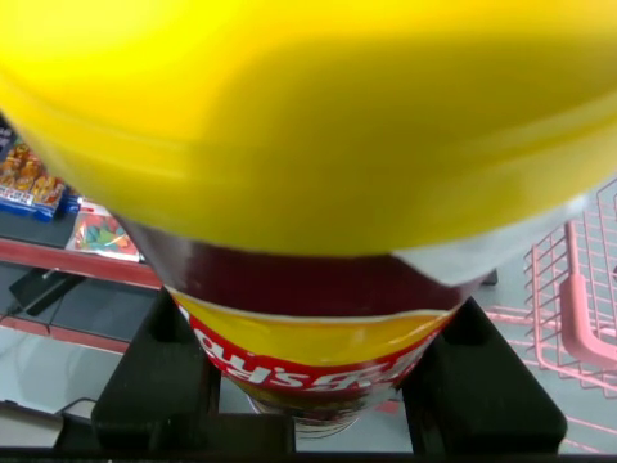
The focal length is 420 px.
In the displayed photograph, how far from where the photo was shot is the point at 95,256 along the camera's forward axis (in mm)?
656

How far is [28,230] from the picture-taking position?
0.669 m

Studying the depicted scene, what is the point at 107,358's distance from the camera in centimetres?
103.9

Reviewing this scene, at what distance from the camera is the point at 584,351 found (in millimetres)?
408

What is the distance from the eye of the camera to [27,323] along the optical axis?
3.278 feet

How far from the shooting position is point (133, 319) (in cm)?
102.2

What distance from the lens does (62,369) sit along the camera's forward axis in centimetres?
102.6

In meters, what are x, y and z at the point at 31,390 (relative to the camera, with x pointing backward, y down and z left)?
(-1.006, 0.406, 0.707)

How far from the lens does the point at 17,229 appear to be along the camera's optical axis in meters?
0.670

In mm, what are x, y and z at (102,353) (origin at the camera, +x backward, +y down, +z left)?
(-1042, 316, 536)

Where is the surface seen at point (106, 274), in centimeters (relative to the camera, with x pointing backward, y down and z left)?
(-67.8, 7.3, 34.1)

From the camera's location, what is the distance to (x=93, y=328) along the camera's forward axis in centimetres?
100.4

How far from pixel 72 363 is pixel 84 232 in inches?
21.90

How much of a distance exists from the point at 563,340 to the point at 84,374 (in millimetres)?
1047

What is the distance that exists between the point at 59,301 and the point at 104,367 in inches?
8.11
